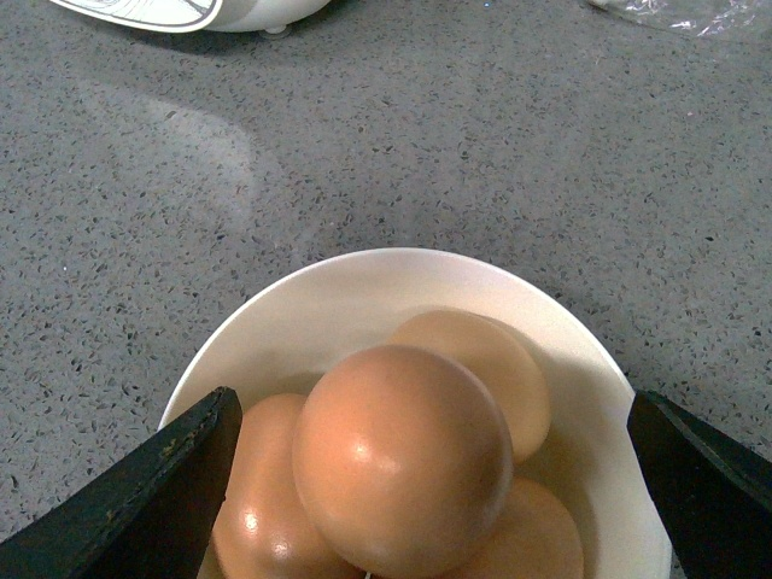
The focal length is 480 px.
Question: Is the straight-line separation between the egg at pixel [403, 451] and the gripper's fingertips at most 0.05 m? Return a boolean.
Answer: True

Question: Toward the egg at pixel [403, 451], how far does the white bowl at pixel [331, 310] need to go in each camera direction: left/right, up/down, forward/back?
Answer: Right by 0.019 m, down by 0.022 m and back by 0.060 m.

